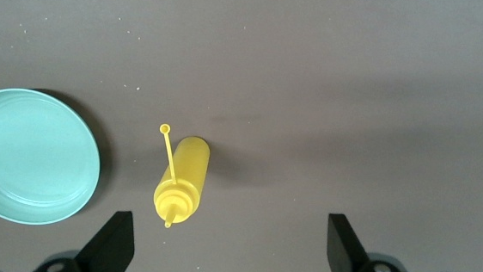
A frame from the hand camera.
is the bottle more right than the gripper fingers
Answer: no
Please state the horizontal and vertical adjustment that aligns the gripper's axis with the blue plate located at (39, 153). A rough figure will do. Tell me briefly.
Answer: Move 30 centimeters to the left and 5 centimeters down.
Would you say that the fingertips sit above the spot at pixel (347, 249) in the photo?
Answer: Yes.
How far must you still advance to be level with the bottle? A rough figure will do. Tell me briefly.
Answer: 16 centimeters or so.
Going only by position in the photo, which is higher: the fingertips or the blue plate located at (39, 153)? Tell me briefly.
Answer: The blue plate located at (39, 153) is higher in the photo.
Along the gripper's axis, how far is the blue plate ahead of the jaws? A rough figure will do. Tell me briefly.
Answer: Approximately 31 centimeters.
